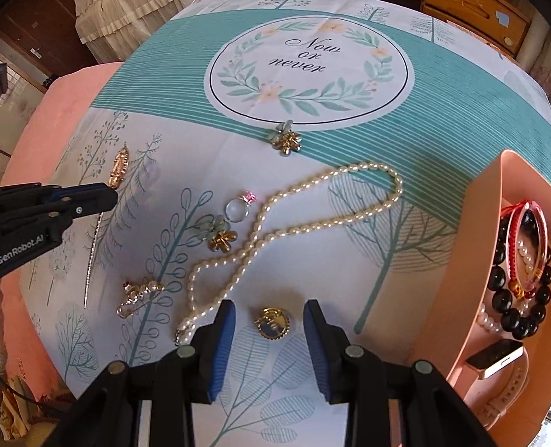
How far away from the viewer does pixel column 400, row 77 sit? Tell me briefly.
Roughly 16.1 cm from the viewpoint.
Report the depth value at pixel column 165, row 71. Tell me briefly.
About 23.0 cm.
Which is farther out, pixel column 200, row 398 or the round gold brooch at pixel column 273, row 323? Answer in a sentence.
The round gold brooch at pixel column 273, row 323 is more distant.
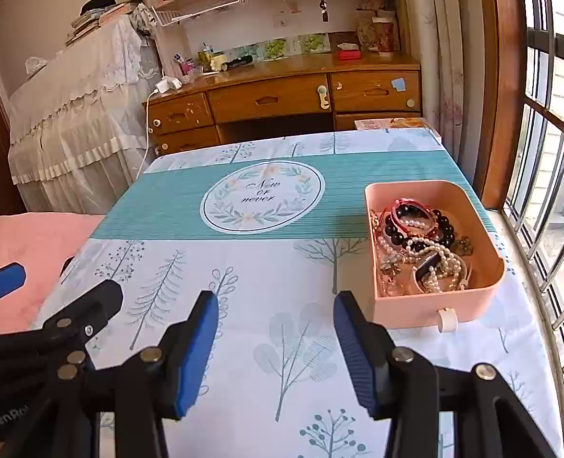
How far away from the viewer does the pink tray at pixel column 433, row 313 sit? Tell me briefly.
Roughly 22.6 cm from the viewpoint.
Report the depth value at pixel column 26, row 183. Tell me briefly.
About 156.8 cm.
Which is farther out, pixel column 469, row 317 or pixel column 120, row 123? Answer in a sentence.
Pixel column 120, row 123 is more distant.
